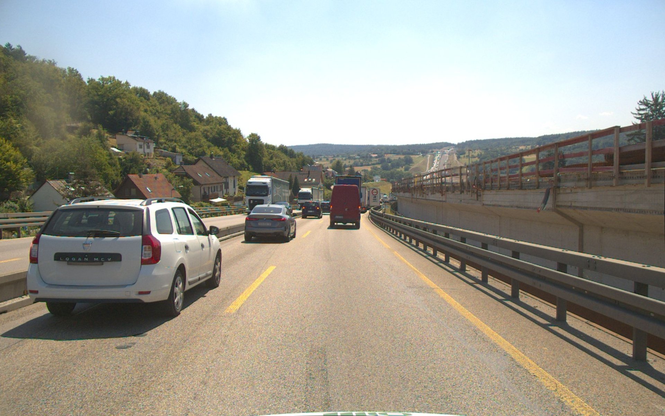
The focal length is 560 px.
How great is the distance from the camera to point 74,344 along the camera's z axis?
237 inches

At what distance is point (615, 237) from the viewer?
19.2 m

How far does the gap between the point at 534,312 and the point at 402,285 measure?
3116 mm

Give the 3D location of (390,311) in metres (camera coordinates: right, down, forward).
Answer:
(0.77, 1.49, 8.18)

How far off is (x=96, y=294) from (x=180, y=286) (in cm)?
145

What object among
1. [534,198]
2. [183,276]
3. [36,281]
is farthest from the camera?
[534,198]

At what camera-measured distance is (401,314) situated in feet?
26.0

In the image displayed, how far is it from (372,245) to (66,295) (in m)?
16.4

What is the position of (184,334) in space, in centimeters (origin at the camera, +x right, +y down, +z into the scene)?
(-178, 143, 648)

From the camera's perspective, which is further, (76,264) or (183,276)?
(183,276)

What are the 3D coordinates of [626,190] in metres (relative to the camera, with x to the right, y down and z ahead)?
(8.49, -0.41, 16.46)

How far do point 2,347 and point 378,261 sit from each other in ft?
34.3

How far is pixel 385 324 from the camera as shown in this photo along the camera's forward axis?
288 inches

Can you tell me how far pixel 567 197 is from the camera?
20.4 metres

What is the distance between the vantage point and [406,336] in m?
6.67

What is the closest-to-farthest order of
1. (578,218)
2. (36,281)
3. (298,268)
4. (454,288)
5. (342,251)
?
(36,281)
(454,288)
(298,268)
(342,251)
(578,218)

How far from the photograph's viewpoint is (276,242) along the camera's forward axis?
2210cm

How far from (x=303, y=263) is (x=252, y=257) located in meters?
2.17

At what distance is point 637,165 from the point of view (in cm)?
1574

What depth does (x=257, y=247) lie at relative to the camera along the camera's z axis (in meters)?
19.3

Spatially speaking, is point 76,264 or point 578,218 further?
point 578,218

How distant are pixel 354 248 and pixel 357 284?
9.05 m

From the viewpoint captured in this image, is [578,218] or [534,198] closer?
[578,218]
